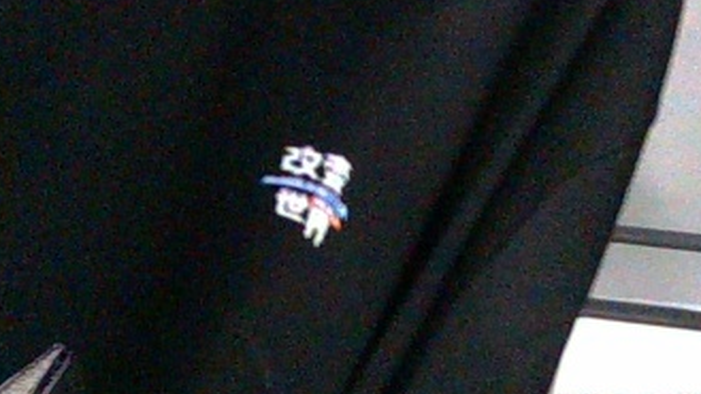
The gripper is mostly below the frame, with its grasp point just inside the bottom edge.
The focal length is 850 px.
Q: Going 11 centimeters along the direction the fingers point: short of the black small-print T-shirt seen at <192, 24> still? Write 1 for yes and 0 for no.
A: 1
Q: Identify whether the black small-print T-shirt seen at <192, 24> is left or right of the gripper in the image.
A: left
